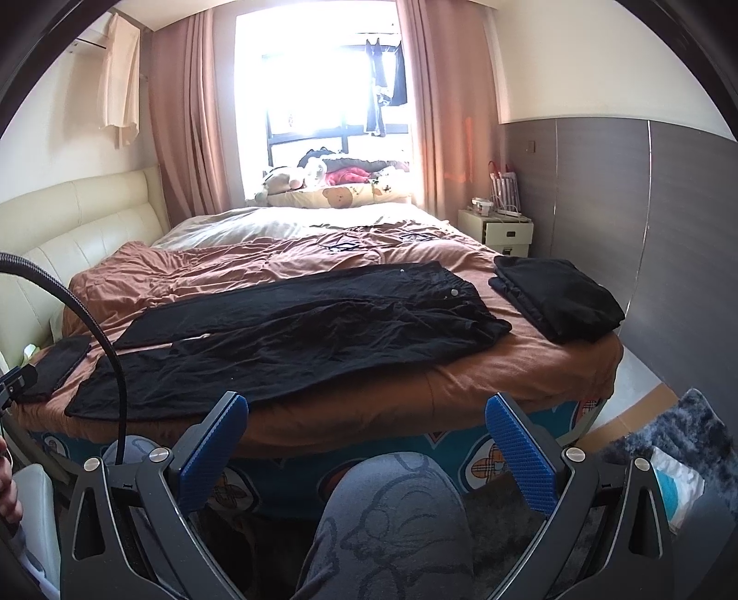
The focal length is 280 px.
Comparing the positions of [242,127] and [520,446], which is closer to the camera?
[520,446]

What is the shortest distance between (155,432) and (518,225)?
189.5 cm

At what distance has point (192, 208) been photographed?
5.420ft

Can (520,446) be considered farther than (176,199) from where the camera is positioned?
No

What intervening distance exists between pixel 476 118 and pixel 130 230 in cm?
227.1

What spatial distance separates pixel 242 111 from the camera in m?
1.521

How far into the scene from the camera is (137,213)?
1.358 metres

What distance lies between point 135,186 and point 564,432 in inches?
92.84

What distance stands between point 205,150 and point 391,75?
1477 millimetres

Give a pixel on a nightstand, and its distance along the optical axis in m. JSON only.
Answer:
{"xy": [498, 229], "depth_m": 1.578}

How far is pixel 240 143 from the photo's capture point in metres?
1.573

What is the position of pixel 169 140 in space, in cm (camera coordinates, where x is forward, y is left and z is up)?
(139.4, 133.6, 118.7)

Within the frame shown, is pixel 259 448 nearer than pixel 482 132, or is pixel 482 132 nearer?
pixel 259 448

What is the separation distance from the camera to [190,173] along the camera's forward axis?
1501 mm

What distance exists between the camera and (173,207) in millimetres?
1630

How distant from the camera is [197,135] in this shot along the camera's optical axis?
4.558 feet

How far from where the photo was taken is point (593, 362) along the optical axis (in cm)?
41.8

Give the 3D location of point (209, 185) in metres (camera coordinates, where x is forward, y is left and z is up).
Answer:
(1.581, 1.013, 0.834)
